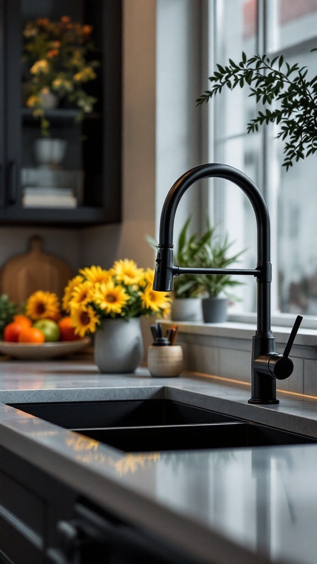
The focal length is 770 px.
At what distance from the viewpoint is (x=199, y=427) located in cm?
146

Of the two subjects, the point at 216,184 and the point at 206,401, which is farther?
the point at 216,184

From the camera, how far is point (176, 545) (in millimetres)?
719

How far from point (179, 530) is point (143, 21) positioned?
214 centimetres

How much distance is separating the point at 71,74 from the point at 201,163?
0.56m

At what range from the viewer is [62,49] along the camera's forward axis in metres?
2.65

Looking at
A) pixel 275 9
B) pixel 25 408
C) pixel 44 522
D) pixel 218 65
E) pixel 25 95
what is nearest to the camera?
pixel 44 522

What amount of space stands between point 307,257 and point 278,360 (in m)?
0.62

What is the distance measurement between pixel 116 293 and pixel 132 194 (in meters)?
0.59

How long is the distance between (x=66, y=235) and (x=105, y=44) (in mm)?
774

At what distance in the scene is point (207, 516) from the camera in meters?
0.75

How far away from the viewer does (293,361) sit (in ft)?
5.78

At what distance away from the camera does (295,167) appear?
6.87 feet

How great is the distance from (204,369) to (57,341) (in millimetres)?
674

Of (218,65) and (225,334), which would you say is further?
(225,334)

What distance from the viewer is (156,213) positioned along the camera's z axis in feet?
8.11

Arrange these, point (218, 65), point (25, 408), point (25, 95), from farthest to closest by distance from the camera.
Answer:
point (25, 95), point (25, 408), point (218, 65)

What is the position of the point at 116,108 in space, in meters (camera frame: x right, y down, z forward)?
(-0.14, -0.60, 2.68)

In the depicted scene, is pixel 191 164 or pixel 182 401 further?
pixel 191 164

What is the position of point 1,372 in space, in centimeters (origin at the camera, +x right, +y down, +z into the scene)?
(-45, 26, 222)

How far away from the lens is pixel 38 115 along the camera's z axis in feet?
8.54

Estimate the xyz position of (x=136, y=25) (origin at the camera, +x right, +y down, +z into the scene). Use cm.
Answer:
(-7, -86, 260)

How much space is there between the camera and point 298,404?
1560 millimetres
